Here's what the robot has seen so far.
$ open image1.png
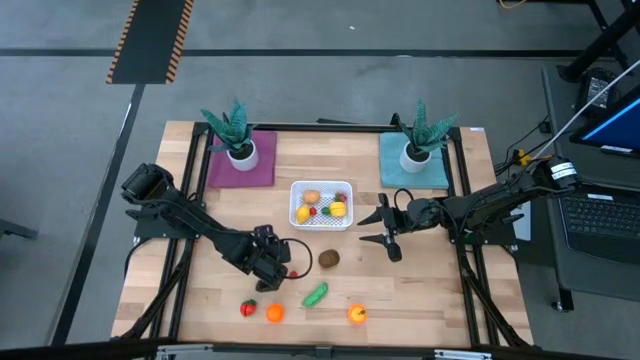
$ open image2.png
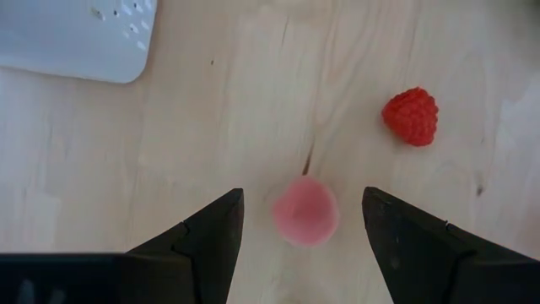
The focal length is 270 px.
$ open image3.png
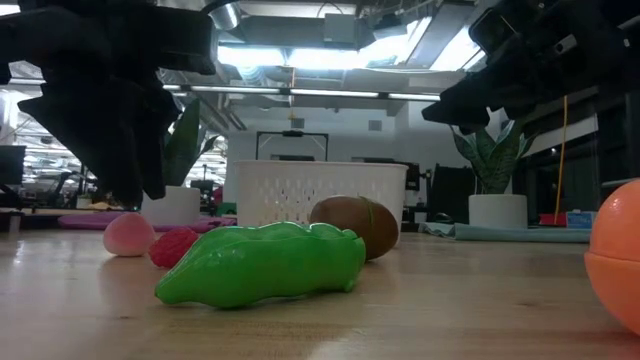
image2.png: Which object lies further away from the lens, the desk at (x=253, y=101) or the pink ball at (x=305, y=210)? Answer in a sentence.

That would be the desk.

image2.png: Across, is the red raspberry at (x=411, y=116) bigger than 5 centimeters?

no

